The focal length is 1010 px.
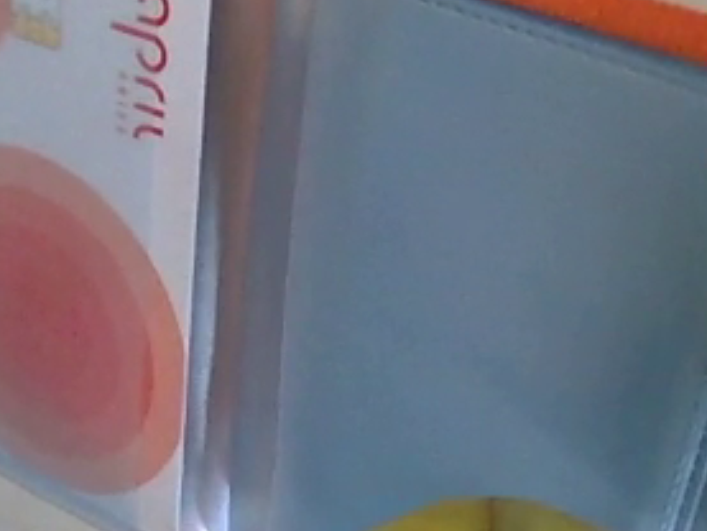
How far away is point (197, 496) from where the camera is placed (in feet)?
0.499

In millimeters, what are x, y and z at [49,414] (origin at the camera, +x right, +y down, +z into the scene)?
(-46, 23, 162)

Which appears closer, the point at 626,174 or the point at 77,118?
the point at 626,174

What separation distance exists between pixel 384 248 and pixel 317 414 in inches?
1.07

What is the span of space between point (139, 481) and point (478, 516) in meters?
0.081

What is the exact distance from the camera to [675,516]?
10.4 centimetres

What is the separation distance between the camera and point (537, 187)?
96 millimetres

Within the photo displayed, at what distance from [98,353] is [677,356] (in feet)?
0.282

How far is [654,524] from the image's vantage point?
4.17 inches

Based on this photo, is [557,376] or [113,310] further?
[113,310]

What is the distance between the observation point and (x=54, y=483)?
16.9 cm

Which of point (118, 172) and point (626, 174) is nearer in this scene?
point (626, 174)

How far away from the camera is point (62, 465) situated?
6.51 inches

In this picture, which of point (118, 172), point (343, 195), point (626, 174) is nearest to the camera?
point (626, 174)

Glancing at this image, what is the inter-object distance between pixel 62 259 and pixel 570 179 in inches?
3.16

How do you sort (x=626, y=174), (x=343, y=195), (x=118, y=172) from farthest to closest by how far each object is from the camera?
(x=118, y=172) → (x=343, y=195) → (x=626, y=174)

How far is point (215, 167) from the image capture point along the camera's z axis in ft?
0.410

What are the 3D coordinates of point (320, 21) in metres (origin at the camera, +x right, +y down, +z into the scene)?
(-0.003, -0.026, 0.108)

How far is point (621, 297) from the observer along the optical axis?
3.77 inches

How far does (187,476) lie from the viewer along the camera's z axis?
150mm

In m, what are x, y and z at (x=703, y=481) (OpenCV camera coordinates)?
(0.036, 0.022, 0.100)

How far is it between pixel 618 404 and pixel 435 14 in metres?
0.044
